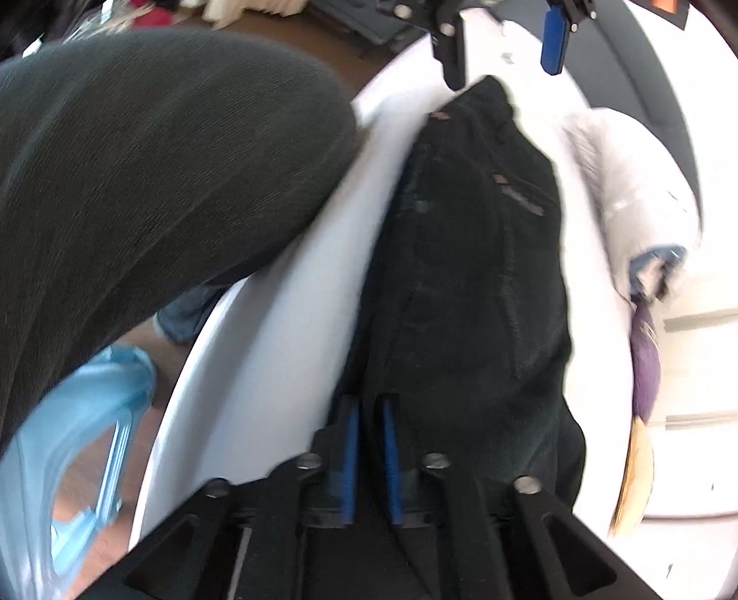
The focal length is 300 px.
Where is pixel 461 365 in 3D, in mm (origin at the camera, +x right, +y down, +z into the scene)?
(43, 30, 133)

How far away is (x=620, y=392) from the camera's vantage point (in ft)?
1.87

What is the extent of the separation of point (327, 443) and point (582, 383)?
428 mm

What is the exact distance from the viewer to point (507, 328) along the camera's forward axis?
155mm

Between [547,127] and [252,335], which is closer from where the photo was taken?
[252,335]

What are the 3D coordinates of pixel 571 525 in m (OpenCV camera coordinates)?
(0.043, 0.046, 0.040)

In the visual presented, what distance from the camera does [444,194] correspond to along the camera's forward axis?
15.3 cm

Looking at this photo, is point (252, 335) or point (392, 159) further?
point (392, 159)

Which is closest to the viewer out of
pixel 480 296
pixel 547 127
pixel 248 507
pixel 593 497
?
pixel 248 507

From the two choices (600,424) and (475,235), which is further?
(600,424)

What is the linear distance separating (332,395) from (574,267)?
44.7 cm

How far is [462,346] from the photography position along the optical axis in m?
0.14

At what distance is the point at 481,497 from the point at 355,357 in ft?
0.24

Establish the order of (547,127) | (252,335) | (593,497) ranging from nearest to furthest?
1. (252,335)
2. (593,497)
3. (547,127)

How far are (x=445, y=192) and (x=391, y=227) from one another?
0.04 meters

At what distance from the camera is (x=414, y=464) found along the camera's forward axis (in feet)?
0.22

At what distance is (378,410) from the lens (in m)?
0.10

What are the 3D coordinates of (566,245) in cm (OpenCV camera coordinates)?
(30.5, -9.1, 39.4)

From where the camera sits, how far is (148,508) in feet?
0.24

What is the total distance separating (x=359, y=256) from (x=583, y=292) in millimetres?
444

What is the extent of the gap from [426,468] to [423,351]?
0.211 feet

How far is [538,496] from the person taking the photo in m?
0.05

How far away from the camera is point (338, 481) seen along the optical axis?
2.45 inches
